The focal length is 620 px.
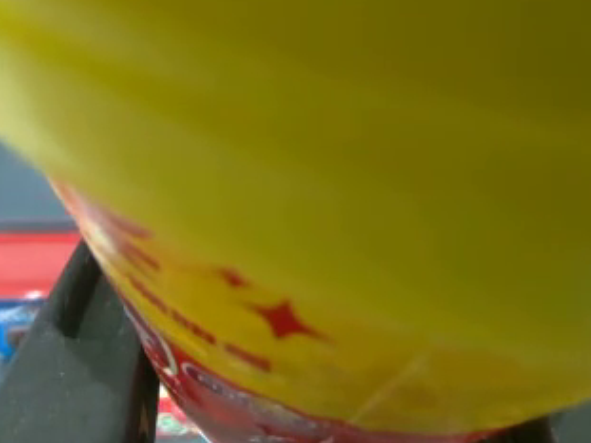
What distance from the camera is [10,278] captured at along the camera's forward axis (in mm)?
361

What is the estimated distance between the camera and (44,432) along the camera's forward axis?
0.068 m

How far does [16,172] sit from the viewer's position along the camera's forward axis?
379 millimetres

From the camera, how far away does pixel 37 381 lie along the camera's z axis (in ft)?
0.239
